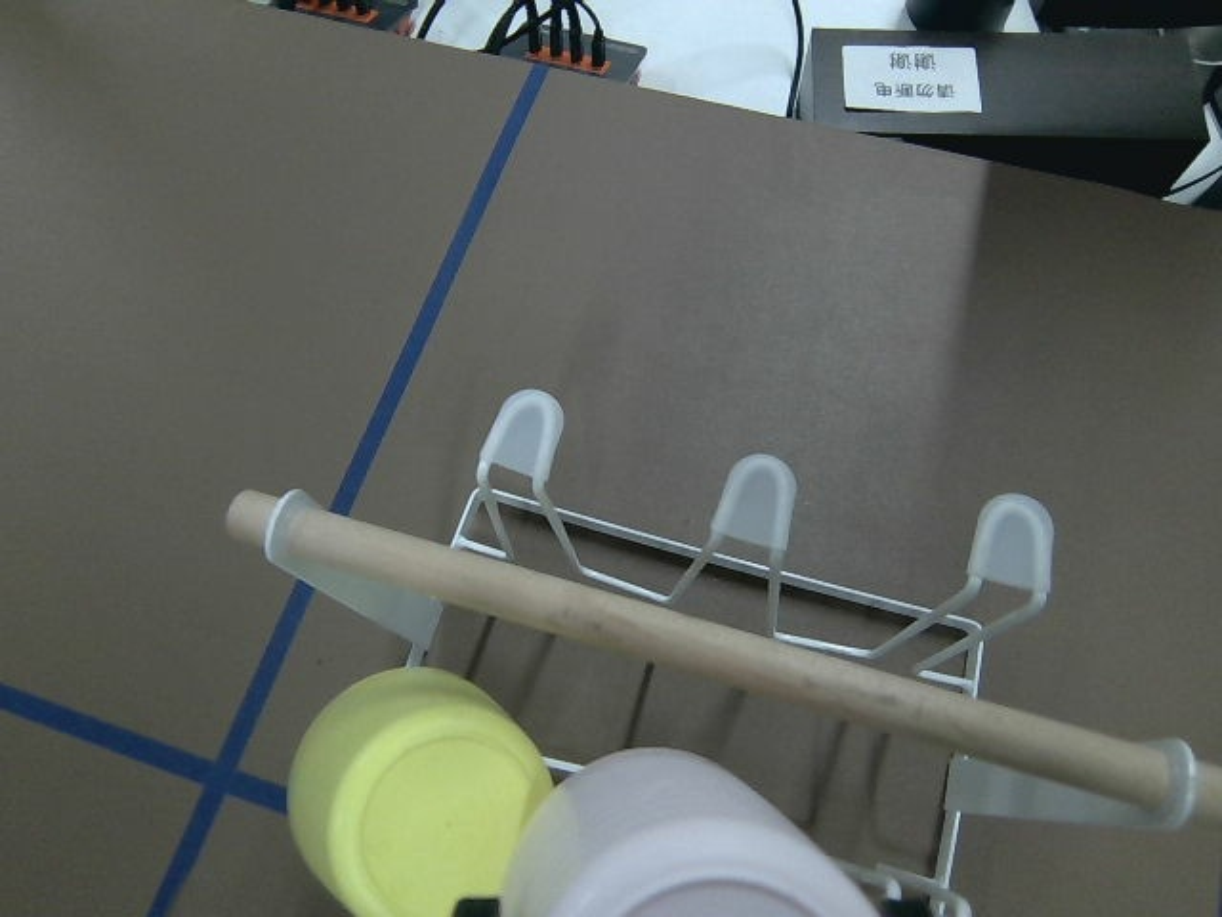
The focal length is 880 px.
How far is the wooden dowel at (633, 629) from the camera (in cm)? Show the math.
Physical span ≈ 21.3 cm
Opposite edges: (289, 531), (1169, 782)
Span in pixels = sqrt((1169 - 289)^2 + (782 - 531)^2) = 915 px
Depth = focal length * physical span / span in pixels = 880 * 21.3 / 915 = 20.5 cm
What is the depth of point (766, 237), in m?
0.46
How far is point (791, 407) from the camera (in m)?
0.42
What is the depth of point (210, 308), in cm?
45.4
